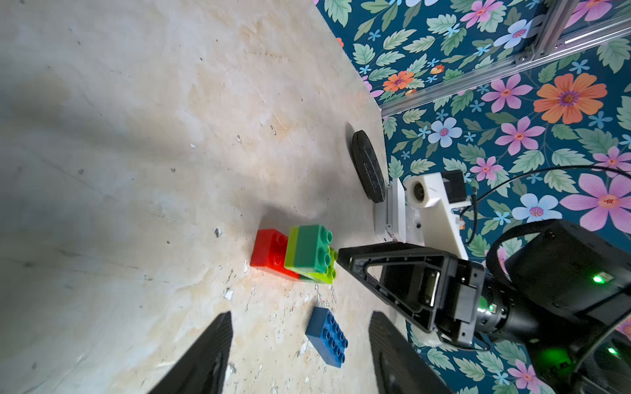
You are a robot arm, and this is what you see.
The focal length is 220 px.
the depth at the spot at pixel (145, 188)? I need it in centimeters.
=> 13.3
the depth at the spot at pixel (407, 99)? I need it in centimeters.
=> 75.4
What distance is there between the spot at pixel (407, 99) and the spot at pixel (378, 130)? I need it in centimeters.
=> 18.4
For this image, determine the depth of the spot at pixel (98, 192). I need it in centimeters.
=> 11.5
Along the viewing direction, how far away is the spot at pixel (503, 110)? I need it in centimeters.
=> 64.1
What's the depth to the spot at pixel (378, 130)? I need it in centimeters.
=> 68.3
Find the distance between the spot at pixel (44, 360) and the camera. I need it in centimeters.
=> 9.3
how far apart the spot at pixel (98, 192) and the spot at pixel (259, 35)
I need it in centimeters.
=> 22.4
